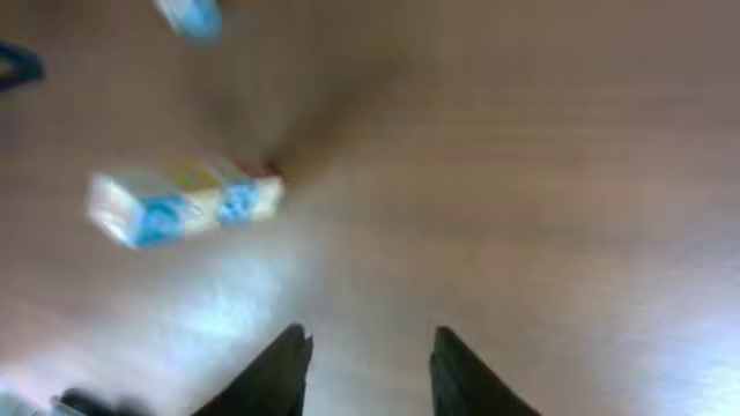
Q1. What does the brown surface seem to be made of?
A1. It looks like smooth wood or a wood-look laminate, though the photo is blurry.

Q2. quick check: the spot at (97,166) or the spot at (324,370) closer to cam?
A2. The spot at (324,370).

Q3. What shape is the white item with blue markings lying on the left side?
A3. A long rectangular box shape

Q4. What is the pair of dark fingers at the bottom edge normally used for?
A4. Gripping and picking up objects

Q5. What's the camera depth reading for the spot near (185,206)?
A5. 7.9 inches.

